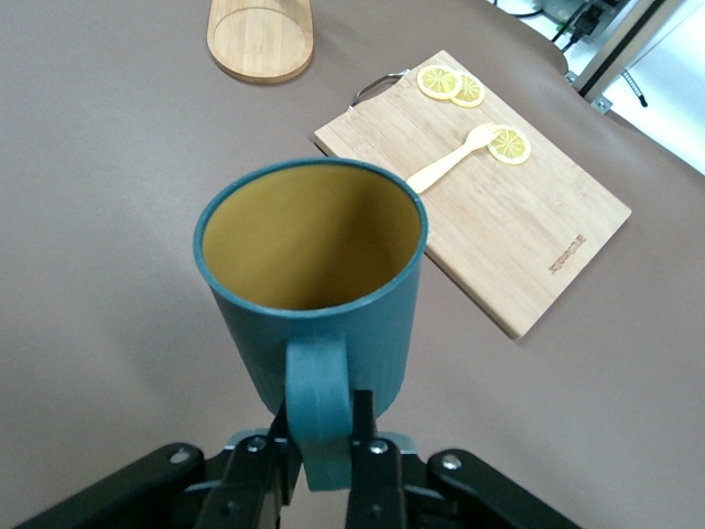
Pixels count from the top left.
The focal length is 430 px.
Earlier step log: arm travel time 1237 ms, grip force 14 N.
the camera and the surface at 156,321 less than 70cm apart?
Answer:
yep
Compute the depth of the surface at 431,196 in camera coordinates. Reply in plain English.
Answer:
The camera is separated from the surface at 431,196 by 49.3cm.
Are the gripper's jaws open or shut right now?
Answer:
They look nearly shut, closed around the handle of the mug.
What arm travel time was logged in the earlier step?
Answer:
The arm travel time was logged as 1237 ms.
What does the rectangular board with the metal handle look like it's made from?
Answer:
It looks like it's made of light-coloured wood or bamboo.
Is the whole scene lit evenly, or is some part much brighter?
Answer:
Most of the scene is softly lit, but the top right corner is much brighter.
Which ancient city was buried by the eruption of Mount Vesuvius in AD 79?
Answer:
Pompeii was buried by that eruption, along with nearby towns such as Herculaneum.
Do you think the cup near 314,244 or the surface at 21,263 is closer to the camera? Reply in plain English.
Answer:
For the cup near 314,244 versus the surface at 21,263, closer to the camera is the cup near 314,244.
